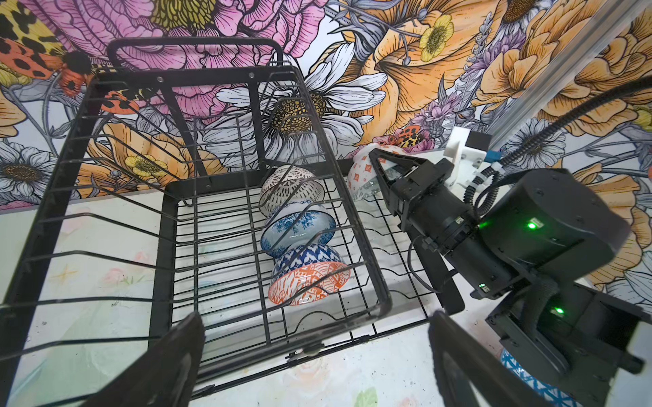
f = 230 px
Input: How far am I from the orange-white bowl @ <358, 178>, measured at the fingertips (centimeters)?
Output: 26.7
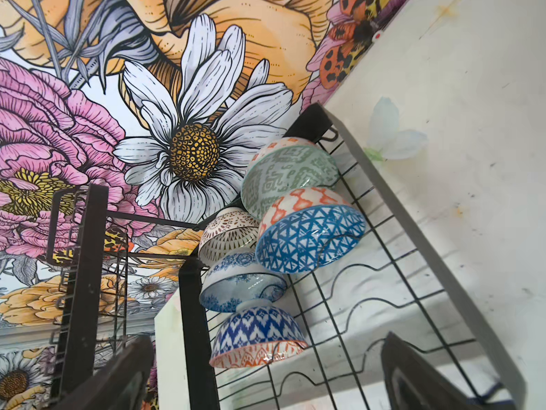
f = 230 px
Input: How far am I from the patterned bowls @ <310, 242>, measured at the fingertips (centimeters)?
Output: 20.0
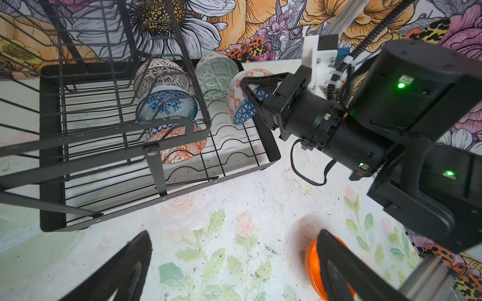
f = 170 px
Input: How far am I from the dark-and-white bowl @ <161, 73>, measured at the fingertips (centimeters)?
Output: 32.2
